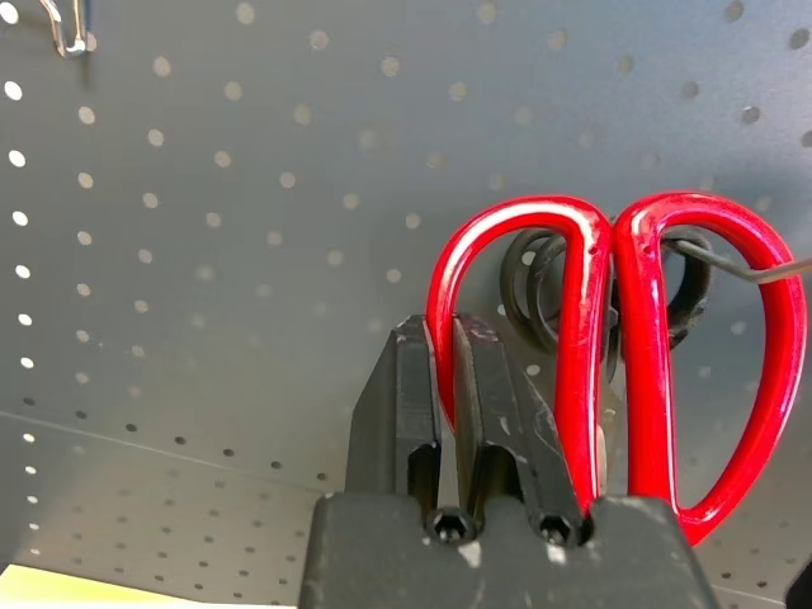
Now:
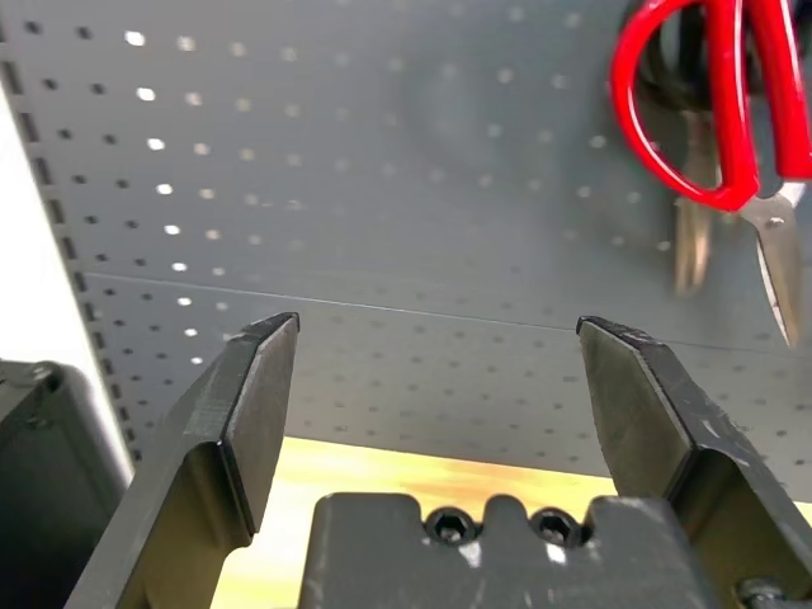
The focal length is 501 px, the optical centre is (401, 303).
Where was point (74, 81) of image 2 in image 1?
out of view
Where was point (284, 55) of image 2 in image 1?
[149, 208]
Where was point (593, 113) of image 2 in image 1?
hidden
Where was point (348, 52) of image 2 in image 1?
[225, 223]
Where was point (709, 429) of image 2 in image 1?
on the gripper
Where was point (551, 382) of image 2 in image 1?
hidden
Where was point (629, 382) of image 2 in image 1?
on the gripper
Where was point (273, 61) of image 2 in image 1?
[135, 211]
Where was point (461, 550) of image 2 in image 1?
on the gripper
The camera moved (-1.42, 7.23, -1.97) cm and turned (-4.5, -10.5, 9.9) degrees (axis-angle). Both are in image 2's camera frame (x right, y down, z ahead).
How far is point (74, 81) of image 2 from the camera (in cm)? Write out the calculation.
Match in image 1: out of view, so can't triangulate
Estimated depth ~ 23.4 cm
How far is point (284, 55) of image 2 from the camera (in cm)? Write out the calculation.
Match in image 1: (149, 208)
Lens distortion: small
Corrected for the turn = (149, 208) rotated by (4.5, 10.5, -9.9) degrees = (238, 210)
Shift in y = 210 - 55 = 155 px
Pixels from centre = 210 - 303 = -93 px
Depth = (focal length * move down - pixels from centre * move ahead) / shift = (501 * 7.23 - (-93) * (-1.97)) / 155 = (3622.23 - 183.21) / 155 = 3439.02 / 155 = 22.2 cm
